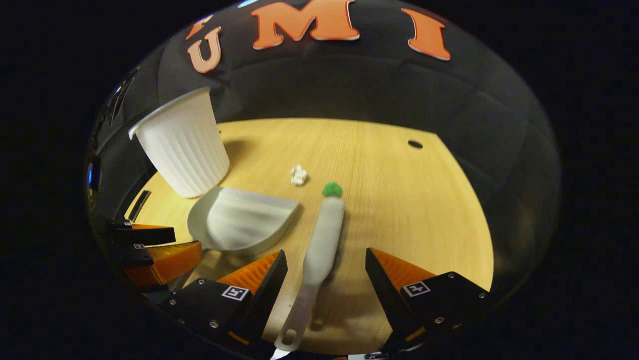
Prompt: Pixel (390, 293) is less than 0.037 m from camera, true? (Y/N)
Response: N

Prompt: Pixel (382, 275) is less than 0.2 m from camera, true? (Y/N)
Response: Y

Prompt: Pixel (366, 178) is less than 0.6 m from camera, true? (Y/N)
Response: Y

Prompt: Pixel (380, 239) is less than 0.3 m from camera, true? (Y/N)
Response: Y

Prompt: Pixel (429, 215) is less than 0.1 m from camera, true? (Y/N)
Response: N

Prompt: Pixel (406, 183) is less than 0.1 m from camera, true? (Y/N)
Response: N

